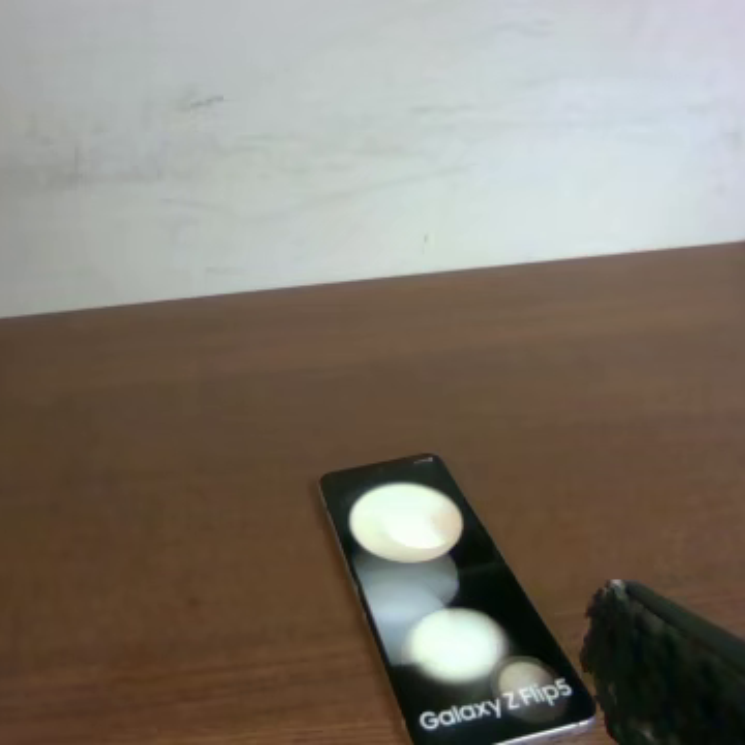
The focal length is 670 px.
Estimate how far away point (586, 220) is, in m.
0.602
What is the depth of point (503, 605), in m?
0.294
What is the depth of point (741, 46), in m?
0.534
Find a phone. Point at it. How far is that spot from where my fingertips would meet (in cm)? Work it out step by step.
Where the fingertips would meet: at (285, 612), depth ≈ 9.5 cm
Phone: at (489, 690), depth ≈ 26.0 cm
Forward = object depth - fingertip depth = 26.0 - 9.5 = 16.5 cm
Right of the fingertips ≈ 7.8 cm
Down from the fingertips ≈ 8.9 cm
Straight-line distance = √(forward² + right² + down²) = √(16.5² + 7.8² + 8.9²) = 20.3 cm
